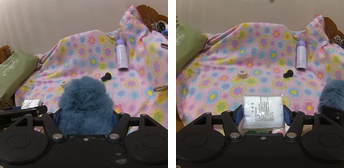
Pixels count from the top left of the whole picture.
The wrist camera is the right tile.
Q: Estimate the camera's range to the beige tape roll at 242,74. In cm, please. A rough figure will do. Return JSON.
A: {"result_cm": 45}
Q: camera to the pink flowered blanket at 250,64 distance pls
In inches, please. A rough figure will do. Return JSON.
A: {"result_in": 22}
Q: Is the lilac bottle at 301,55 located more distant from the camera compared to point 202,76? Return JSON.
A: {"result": true}
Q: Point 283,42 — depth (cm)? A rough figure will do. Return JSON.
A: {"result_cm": 54}
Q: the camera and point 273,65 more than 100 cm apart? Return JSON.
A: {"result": false}
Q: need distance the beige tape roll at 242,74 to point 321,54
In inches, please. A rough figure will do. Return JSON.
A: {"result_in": 18}
